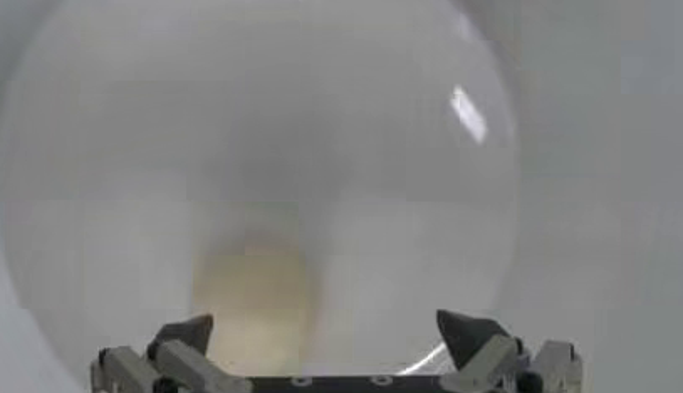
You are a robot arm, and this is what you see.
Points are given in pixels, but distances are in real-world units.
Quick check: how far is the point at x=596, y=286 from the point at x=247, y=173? Estimated: 274 mm.
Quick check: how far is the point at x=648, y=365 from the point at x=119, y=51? Estimated: 445 mm.
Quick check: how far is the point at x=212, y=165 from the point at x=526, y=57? Estimated: 226 mm.
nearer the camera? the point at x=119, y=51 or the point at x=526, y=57 I'd say the point at x=119, y=51.
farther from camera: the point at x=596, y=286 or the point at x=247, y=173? The farther one is the point at x=596, y=286.
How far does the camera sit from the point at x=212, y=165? It's about 328 mm away.
